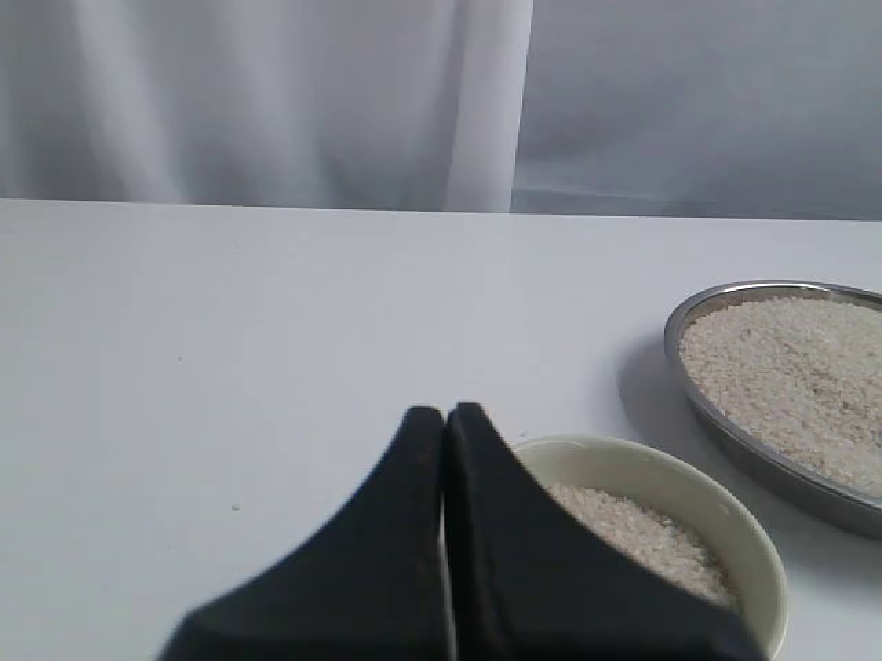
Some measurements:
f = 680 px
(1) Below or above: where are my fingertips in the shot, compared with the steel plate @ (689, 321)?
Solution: below
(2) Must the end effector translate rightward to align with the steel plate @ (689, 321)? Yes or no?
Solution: yes
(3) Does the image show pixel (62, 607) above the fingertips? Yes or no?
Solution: no
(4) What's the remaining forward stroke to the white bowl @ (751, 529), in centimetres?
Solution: 13 centimetres
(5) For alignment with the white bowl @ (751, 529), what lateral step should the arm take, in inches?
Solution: right: 5 inches
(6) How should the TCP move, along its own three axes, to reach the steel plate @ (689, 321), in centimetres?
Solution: right: 16 centimetres, down: 10 centimetres, forward: 31 centimetres
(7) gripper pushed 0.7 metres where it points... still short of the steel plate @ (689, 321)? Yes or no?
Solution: no
